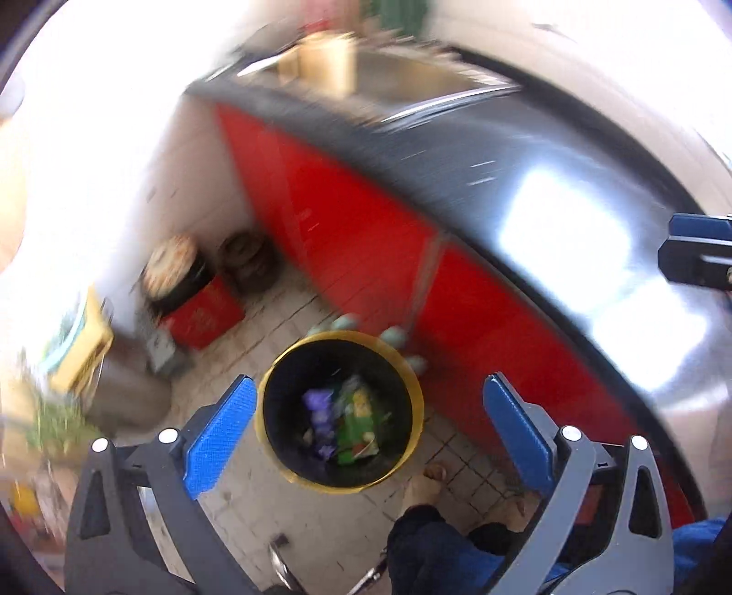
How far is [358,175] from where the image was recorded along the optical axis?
0.832 feet

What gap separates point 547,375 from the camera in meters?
0.268

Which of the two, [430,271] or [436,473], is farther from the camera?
[436,473]

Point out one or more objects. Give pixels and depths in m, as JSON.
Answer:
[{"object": "purple toothpaste tube", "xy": [319, 424], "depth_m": 0.518}, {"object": "red cabinet", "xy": [367, 237], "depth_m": 0.417}, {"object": "yellow-rimmed bin", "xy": [414, 402], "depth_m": 0.392}]

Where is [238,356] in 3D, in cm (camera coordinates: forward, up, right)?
(91.9, -20.9, -46.0)

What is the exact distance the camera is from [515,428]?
7.8 centimetres

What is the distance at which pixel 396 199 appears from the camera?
9.25 inches

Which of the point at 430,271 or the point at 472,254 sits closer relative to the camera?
the point at 472,254

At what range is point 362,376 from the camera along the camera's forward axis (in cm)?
56.6

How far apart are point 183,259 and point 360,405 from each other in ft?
2.159

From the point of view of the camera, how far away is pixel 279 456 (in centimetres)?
35.5

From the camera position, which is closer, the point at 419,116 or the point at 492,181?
the point at 492,181

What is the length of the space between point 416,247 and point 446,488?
77.0 centimetres

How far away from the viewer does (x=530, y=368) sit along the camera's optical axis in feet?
0.947

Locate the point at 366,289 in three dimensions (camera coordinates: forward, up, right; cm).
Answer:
(56.5, 1.6, -0.1)

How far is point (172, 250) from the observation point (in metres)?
0.715

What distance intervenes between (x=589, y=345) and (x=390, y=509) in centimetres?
80.8

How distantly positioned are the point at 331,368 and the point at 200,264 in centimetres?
53.3
